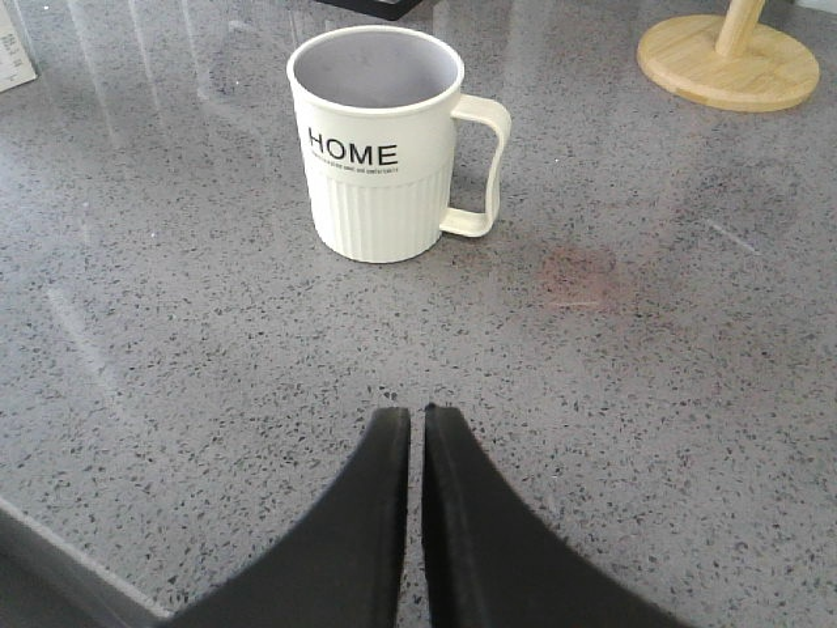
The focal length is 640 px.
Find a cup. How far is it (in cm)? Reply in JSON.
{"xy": [379, 98], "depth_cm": 35.9}
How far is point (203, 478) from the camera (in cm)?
26.5
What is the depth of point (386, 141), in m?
0.292
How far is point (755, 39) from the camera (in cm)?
51.7
